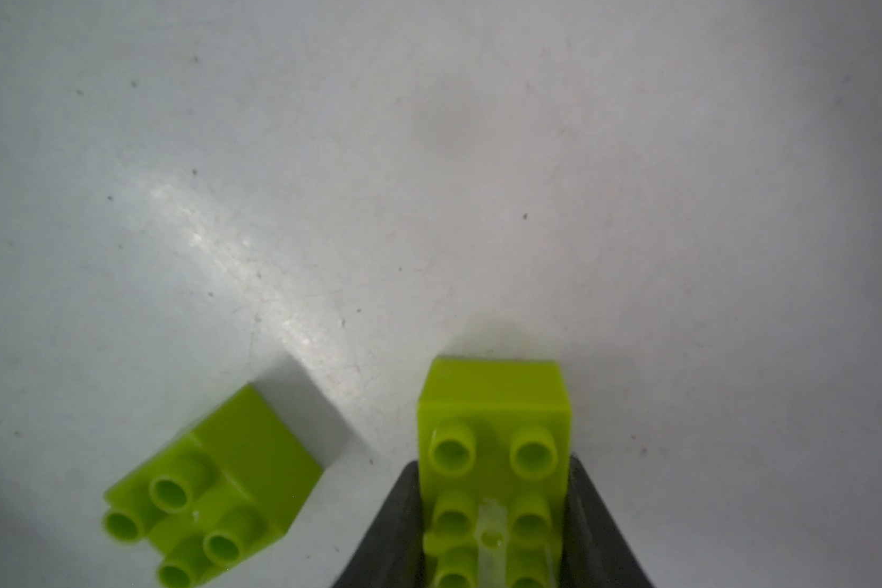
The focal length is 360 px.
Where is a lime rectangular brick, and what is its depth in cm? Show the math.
Location: (219, 492)
Edge pixels: (171, 443), (254, 553)
Span in the image = √((254 - 171)² + (553 - 443)²) = 138 px
Physical span ≈ 3.1 cm
Distance = focal length × physical span / span in the image = 360 × 3.1 / 138 = 8.1 cm
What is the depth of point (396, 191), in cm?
8.2
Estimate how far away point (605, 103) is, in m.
0.07
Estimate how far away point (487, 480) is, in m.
0.08
